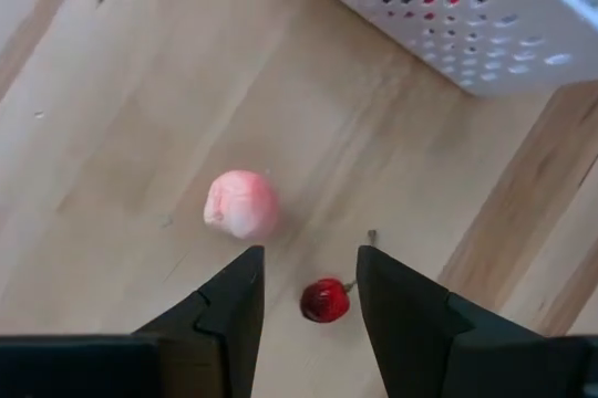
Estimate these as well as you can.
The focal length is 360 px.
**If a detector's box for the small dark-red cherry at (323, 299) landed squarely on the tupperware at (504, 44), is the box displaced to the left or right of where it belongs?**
right

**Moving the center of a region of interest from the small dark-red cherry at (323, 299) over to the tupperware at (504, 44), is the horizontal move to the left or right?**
right

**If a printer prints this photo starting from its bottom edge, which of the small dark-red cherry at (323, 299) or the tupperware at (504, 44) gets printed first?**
the small dark-red cherry

